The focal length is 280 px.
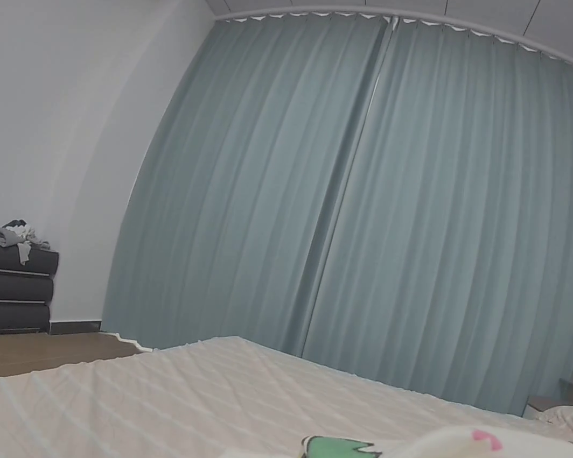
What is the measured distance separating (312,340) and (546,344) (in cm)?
135.5

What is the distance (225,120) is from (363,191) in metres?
1.121

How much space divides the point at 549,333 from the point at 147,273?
2.555 m

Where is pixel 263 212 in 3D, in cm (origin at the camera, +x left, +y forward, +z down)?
(13.8, 168.6, -9.7)

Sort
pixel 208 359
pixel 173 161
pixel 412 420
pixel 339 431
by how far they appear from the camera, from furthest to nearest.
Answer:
1. pixel 173 161
2. pixel 208 359
3. pixel 412 420
4. pixel 339 431

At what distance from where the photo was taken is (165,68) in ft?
7.071

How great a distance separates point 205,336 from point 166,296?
1.296 feet

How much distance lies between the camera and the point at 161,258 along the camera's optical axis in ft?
6.037

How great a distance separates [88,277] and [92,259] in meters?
0.132

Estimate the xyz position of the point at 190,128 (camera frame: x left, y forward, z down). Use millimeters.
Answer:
(718, 2094, -758)

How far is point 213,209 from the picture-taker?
71.16 inches

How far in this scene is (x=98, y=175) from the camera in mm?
1843

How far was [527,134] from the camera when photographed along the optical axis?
53.27 inches

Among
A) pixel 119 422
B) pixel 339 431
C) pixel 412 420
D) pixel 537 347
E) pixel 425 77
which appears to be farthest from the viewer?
pixel 425 77

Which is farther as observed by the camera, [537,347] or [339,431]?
[537,347]

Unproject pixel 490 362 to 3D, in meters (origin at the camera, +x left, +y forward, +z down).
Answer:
(-1.043, 1.076, 0.643)

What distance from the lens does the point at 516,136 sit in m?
1.370

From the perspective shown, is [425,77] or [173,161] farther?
[173,161]

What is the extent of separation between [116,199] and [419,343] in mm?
2235

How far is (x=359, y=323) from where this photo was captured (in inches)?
53.09

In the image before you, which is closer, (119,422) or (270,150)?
(119,422)

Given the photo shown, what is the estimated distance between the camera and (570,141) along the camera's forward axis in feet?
4.113

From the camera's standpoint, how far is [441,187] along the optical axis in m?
1.419
